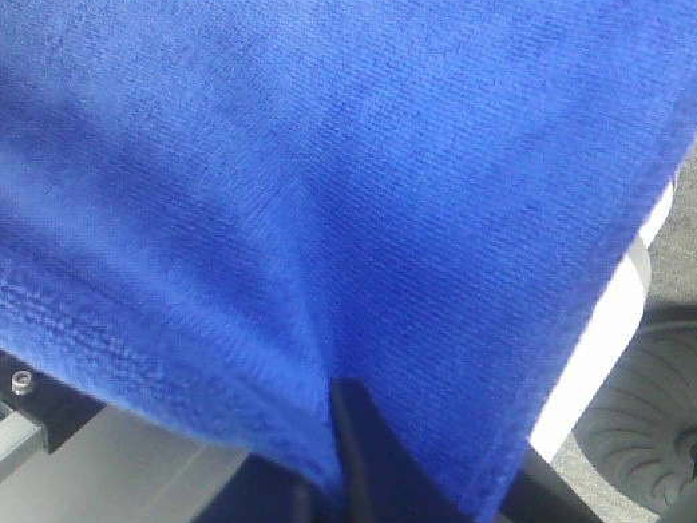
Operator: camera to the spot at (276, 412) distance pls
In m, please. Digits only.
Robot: 0.099
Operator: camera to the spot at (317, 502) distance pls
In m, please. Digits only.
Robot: 0.087
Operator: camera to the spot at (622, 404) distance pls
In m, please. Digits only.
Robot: 1.137
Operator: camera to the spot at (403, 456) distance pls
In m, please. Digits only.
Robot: 0.091
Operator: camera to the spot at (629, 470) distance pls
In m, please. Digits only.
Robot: 1.204
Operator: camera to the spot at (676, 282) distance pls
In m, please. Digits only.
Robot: 1.053
